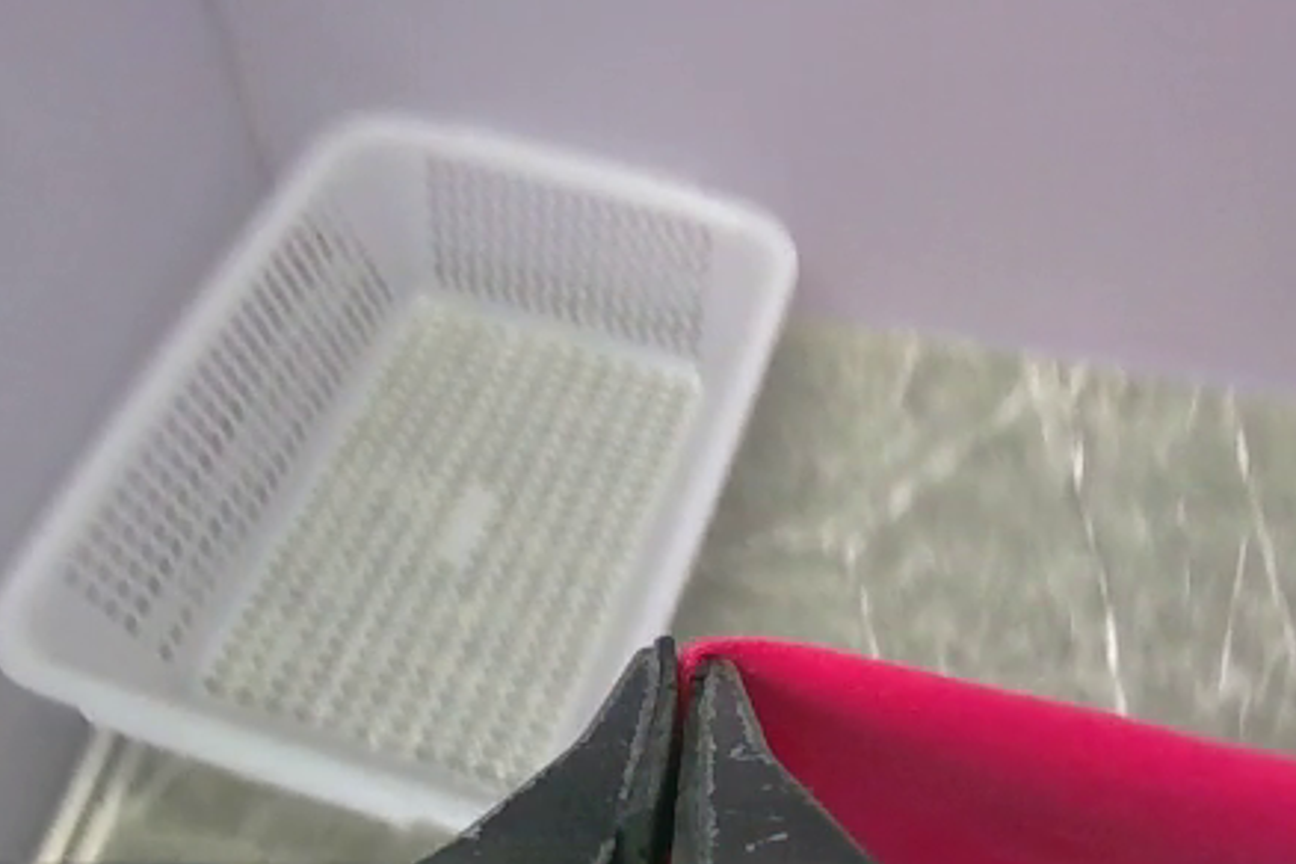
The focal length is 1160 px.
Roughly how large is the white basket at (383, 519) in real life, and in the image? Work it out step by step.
True size ≈ 26.8 cm
Edges: (151, 361), (687, 567)
Apparent size = √((687 − 151)² + (567 − 361)²) = 574 px
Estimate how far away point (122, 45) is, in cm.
53.1
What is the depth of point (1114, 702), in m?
0.590
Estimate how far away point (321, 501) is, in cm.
61.6
